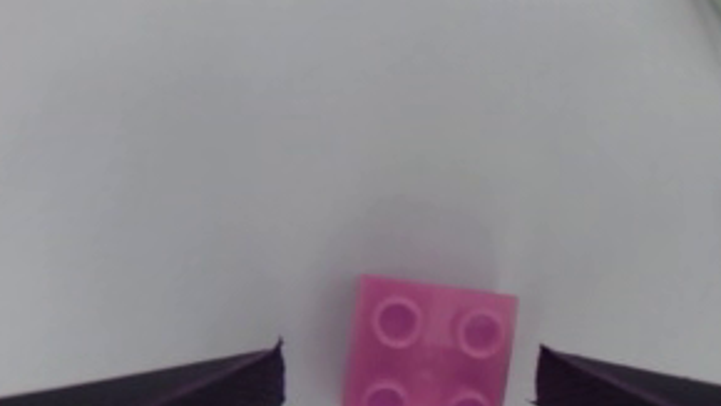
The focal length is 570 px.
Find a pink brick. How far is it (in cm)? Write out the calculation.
Pixel: (431, 332)
Endpoints: (351, 352), (506, 373)
Apparent span = √((506 − 351)² + (373 − 352)²) = 156 px
Actual span ≈ 3.1 cm
Distance = focal length × actual span / apparent span = 570 × 3.1 / 156 = 11.3 cm
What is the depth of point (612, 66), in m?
0.138
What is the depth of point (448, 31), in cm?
13.3
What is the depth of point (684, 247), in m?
0.135
